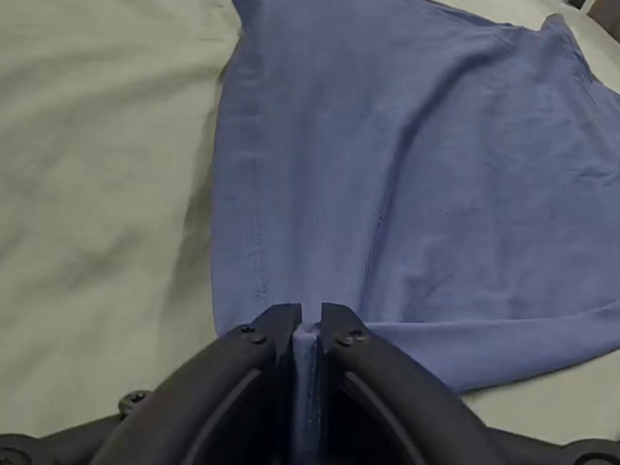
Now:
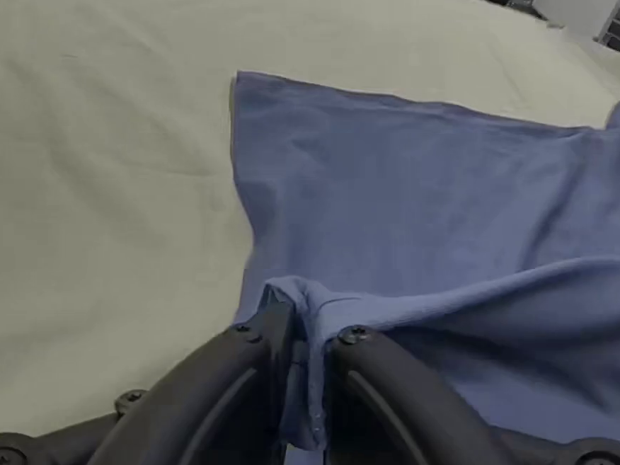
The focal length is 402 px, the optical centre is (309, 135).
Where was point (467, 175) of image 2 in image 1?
[410, 23]
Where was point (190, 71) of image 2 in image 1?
out of view
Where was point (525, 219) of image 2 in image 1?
[456, 53]
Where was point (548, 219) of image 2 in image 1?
[477, 61]
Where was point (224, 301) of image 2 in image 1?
[223, 49]
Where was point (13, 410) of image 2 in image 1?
[50, 98]
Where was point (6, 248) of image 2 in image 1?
[53, 15]
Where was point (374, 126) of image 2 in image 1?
out of view
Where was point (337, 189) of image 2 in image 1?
[307, 9]
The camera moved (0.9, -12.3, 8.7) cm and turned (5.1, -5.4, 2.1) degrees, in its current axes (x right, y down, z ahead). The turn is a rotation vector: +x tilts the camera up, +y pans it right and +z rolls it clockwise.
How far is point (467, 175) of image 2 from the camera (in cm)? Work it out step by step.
In image 1: (410, 23)
Lens distortion: too large to triangulate
Depth by eye: about 33.0 cm
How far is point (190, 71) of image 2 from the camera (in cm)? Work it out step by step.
In image 1: out of view, so can't triangulate
Depth by eye: about 36.4 cm
